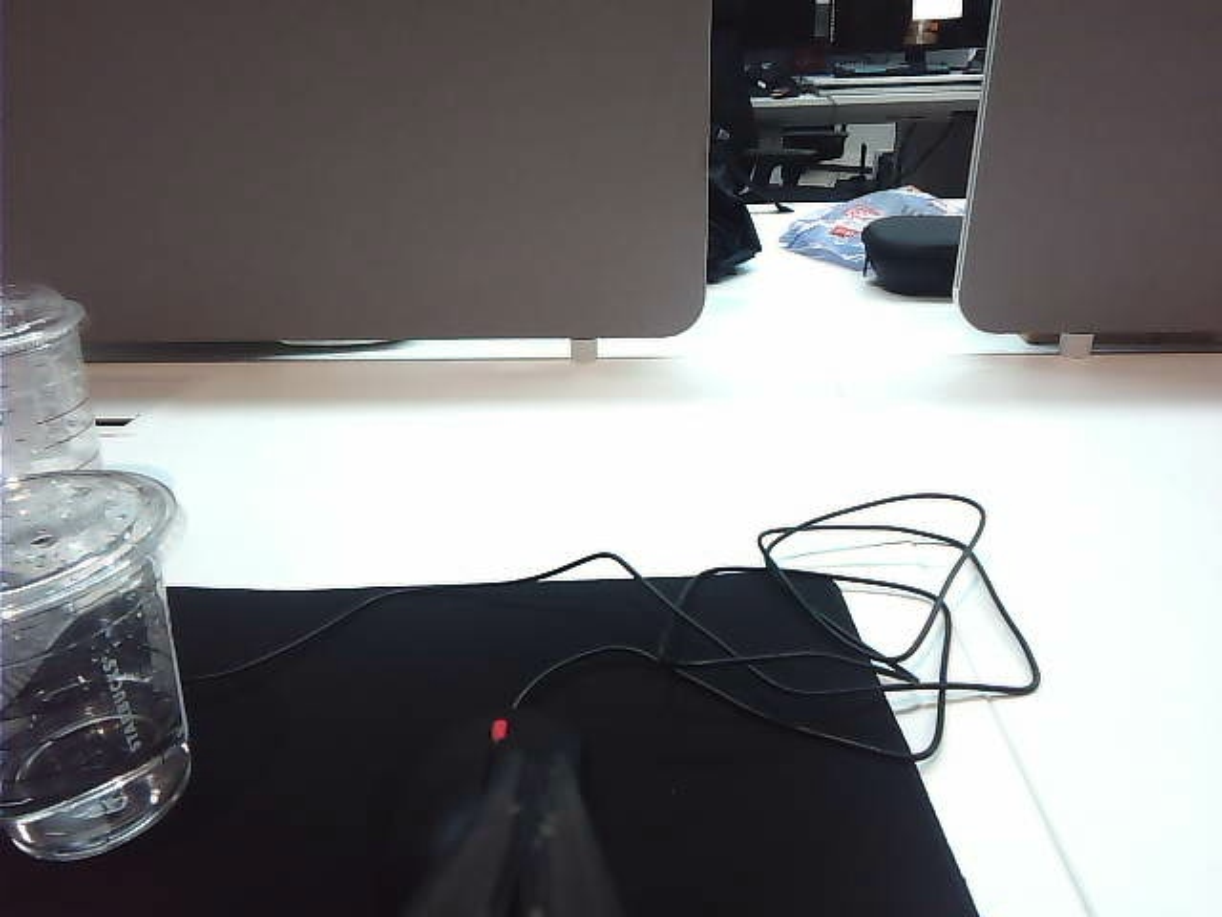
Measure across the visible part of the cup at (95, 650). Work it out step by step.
Real span ≈ 12.6 cm
Opposite edges: (95, 472), (95, 854)
Apparent span = 854 − 472 = 382 px
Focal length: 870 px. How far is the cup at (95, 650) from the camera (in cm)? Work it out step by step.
Distance from the camera = focal length × real span ÷ apparent span = 870 × 12.6 ÷ 382 = 28.7 cm
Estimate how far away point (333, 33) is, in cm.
61.8
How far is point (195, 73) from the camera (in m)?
0.633
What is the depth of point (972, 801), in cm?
30.4
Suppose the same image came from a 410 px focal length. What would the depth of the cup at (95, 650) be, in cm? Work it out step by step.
Distance from the camera = focal length × real span ÷ apparent span = 410 × 12.6 ÷ 382 = 13.5 cm
